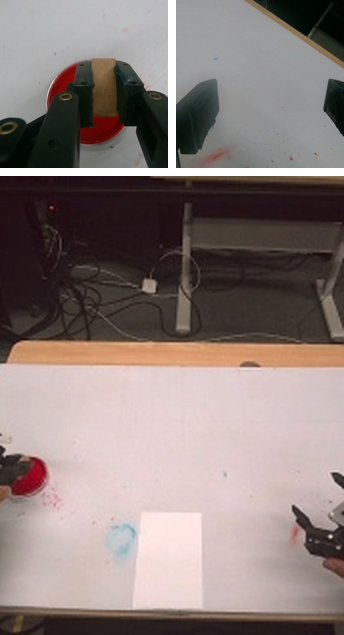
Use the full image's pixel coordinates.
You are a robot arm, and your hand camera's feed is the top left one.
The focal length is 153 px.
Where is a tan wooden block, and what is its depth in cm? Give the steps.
Location: (104, 85)
Edge pixels: (102, 58), (105, 116)
Apparent size = √((105 - 102)² + (116 - 58)²) = 58 px
Physical size ≈ 4.1 cm
Distance from the camera = focal length × physical size / apparent size = 153 × 4.1 / 58 = 10.8 cm
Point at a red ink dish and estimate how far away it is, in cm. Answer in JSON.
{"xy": [61, 85], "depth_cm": 14.6}
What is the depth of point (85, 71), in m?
0.099
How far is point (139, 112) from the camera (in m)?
0.085
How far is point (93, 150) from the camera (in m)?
0.137
